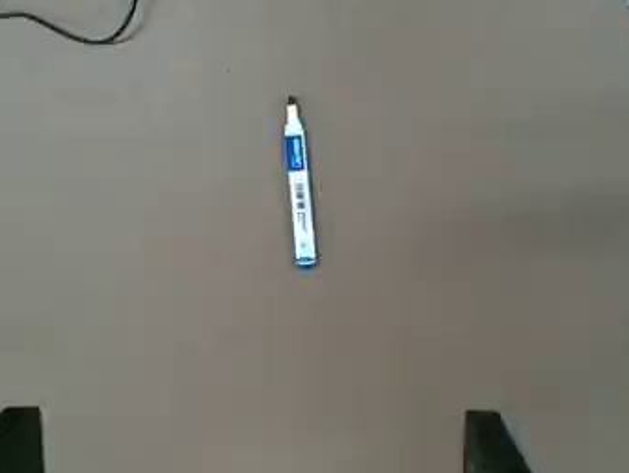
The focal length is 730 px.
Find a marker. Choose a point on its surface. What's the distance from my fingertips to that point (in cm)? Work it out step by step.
Where the fingertips would meet: at (257, 421), depth ≈ 15.6 cm
Marker: at (296, 189), depth ≈ 57.2 cm
Forward = object depth - fingertip depth = 57.2 - 15.6 = 41.6 cm
Right of the fingertips ≈ 0.9 cm
Down from the fingertips ≈ -4.9 cm
Straight-line distance = sqrt(forward^2 + right^2 + down^2) = sqrt(41.6^2 + 0.9^2 + (-4.9)^2) = 41.9 cm
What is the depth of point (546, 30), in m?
0.546
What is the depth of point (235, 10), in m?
0.566
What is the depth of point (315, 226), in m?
0.582
